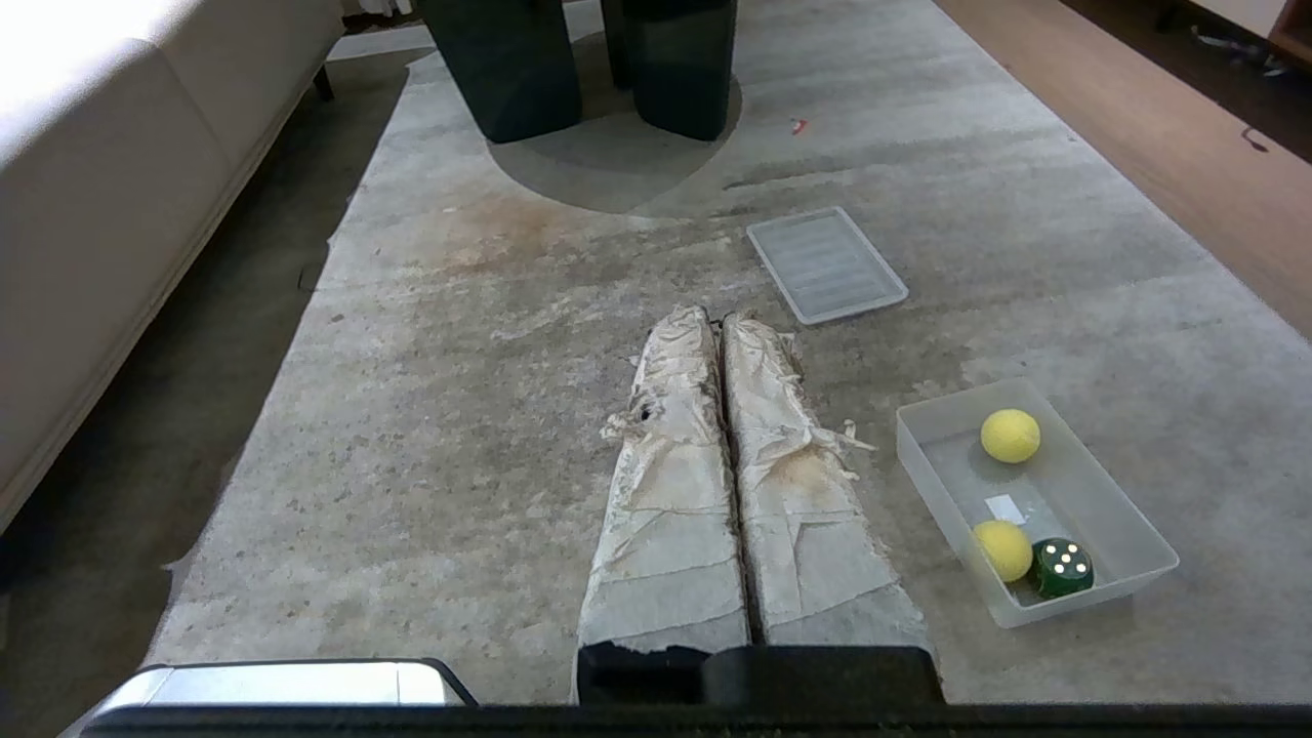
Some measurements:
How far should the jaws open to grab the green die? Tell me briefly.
Best guess: 5.9 cm.
